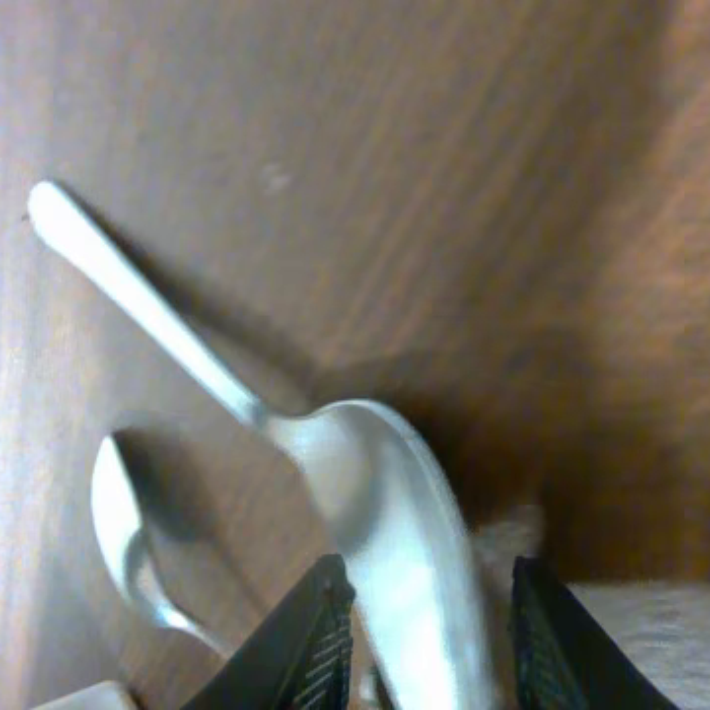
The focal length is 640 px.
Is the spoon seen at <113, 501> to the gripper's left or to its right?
The spoon seen at <113, 501>? left.

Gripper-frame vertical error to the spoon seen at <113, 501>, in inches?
The gripper should go 1.8 inches down.

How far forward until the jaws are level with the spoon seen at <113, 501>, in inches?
3.1 inches forward.

